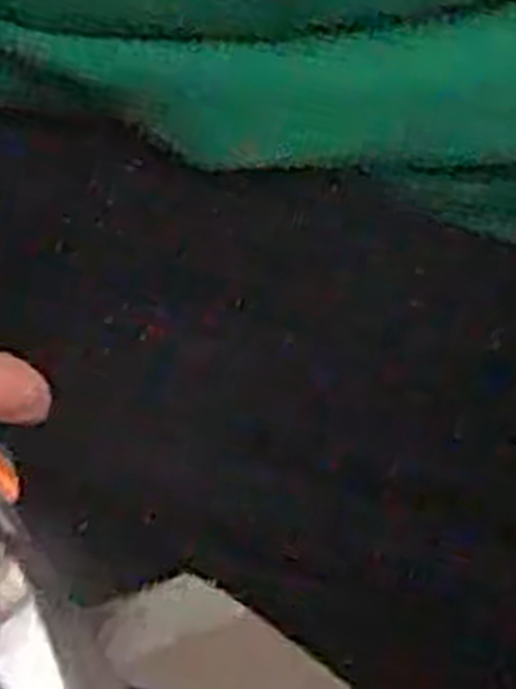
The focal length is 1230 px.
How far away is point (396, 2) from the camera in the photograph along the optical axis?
272 millimetres

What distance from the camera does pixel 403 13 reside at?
10.72 inches

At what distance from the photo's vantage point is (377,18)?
273mm

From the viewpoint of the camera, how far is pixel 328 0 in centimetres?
27.4

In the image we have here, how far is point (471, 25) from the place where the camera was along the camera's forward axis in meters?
0.269
